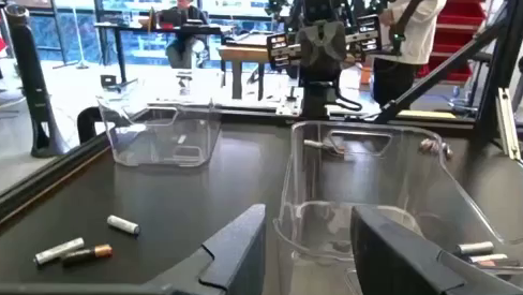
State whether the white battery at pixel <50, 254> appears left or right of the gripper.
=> left
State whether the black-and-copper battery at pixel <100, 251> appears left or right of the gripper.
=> left
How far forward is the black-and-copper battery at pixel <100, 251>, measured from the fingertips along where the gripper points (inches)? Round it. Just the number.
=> 7
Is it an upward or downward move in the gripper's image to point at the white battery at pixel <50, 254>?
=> down
